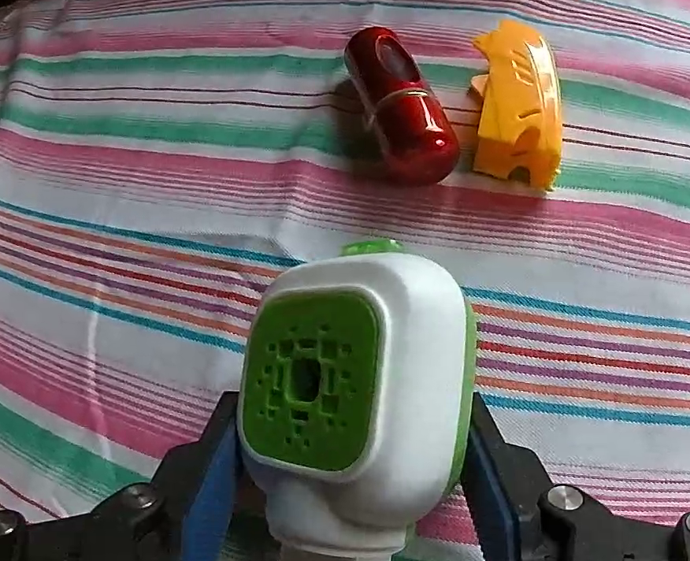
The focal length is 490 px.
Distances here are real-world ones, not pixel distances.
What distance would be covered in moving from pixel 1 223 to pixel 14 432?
0.323 ft

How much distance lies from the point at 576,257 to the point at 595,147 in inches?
1.98

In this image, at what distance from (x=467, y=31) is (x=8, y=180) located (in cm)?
23.0

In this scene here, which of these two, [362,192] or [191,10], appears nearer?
[362,192]

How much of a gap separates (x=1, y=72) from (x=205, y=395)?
29.6cm

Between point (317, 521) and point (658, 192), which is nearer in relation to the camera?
point (317, 521)

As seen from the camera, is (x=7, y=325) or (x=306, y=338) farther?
(x=7, y=325)

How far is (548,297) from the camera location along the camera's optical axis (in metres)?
0.14

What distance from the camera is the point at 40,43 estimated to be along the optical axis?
257mm

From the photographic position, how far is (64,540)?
0.221 ft

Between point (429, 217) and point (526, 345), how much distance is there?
0.05 meters

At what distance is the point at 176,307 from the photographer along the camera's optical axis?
0.15 meters

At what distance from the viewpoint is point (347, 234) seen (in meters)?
0.16

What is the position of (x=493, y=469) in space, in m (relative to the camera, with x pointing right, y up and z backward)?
(0.029, -0.038, -0.088)

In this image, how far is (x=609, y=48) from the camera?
0.18 m

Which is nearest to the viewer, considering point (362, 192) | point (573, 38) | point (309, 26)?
point (362, 192)

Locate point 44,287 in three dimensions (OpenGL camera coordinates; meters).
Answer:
(-0.116, -0.003, -0.162)

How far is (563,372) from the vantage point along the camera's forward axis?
126 millimetres

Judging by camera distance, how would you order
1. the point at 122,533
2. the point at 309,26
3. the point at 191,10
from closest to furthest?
the point at 122,533, the point at 309,26, the point at 191,10

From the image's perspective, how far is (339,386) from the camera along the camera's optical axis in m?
0.09

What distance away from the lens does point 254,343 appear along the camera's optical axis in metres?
0.11

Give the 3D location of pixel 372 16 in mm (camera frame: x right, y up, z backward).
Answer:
(13, 127, -210)

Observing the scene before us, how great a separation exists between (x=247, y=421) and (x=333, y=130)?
118mm
